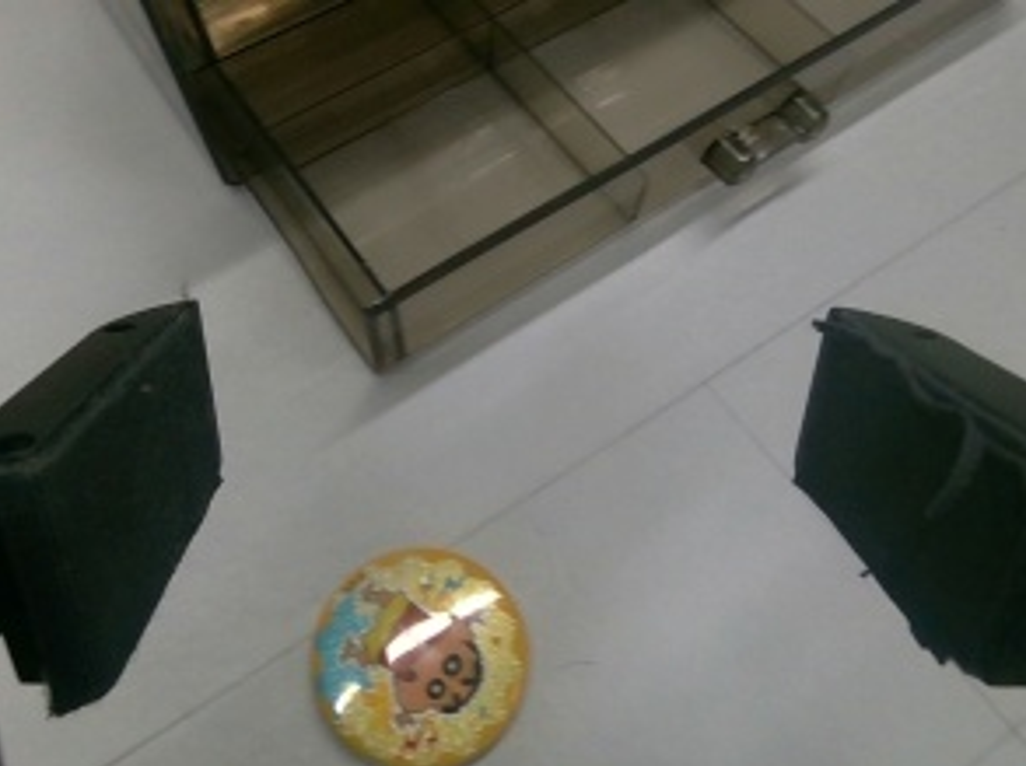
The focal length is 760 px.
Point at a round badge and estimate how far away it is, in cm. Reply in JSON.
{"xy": [418, 638], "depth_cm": 15.4}
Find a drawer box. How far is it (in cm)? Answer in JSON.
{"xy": [456, 134], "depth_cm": 21.3}
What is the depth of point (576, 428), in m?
0.177
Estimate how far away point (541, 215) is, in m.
0.164
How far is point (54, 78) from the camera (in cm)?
22.6
